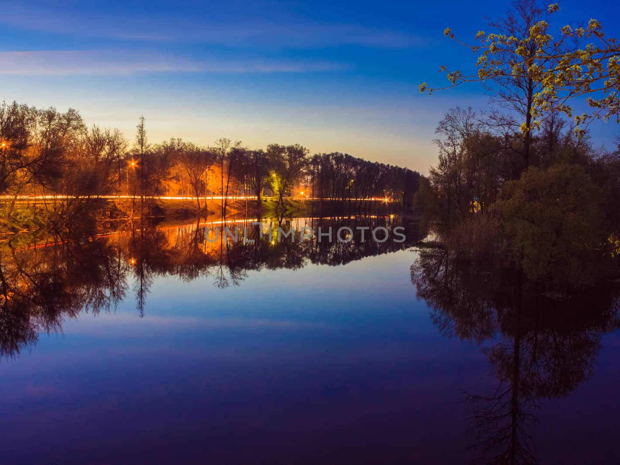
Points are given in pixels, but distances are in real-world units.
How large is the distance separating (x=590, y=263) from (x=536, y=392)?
12493mm

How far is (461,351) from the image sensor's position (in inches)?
468

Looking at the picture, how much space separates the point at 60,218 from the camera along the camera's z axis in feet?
137

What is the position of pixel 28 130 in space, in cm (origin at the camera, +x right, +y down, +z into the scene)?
(-2315, -842, 3440)

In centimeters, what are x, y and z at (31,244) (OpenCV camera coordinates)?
(-2046, 87, 3069)

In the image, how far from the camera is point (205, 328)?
13.6 metres

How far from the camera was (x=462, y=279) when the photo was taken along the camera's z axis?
21.6m

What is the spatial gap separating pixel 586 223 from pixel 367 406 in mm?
14811

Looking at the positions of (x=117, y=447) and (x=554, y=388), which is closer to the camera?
(x=117, y=447)

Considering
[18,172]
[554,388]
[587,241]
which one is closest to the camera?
[554,388]

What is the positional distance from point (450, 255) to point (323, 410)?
936 inches

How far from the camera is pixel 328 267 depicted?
26.3m

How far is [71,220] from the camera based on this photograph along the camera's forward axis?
42.8 m

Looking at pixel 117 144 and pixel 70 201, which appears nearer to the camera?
pixel 70 201

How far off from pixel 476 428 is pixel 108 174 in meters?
54.1

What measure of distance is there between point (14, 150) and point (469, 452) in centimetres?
3532

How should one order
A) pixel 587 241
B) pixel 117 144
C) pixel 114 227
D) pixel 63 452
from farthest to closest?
pixel 117 144 > pixel 114 227 > pixel 587 241 > pixel 63 452

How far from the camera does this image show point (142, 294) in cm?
1789

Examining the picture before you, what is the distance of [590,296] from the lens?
1779 cm

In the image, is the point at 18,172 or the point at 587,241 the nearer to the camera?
the point at 587,241

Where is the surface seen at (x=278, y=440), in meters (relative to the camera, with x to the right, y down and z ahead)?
(-0.53, 3.48, 7.05)

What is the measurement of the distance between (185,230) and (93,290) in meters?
30.4

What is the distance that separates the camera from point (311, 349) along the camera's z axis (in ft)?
38.2
